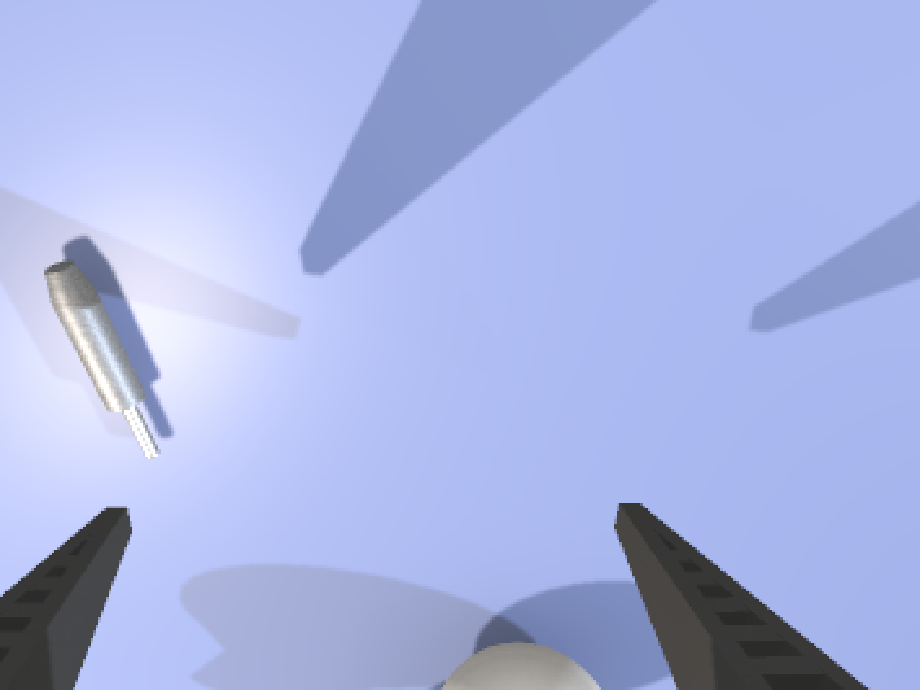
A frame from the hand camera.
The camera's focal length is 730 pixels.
Operator: Along the approach vector, what's the offset from the TCP to the plug?
Robot: 1.7 in
Operator: Moving forward 5.2 in along where it's aimed, does the hand stay short of the spot at (263,662)? Yes or no?
Robot: no
Operator: how do i move the hand so it points straight at the plug, left/right and up/down
Robot: left: 2.5 in; up: 0.7 in
Operator: What move in the plane perpendicular to the gripper's axis makes the tool tip face the spot at (263,662) head-on?
Robot: left: 1.5 in; down: 4.4 in
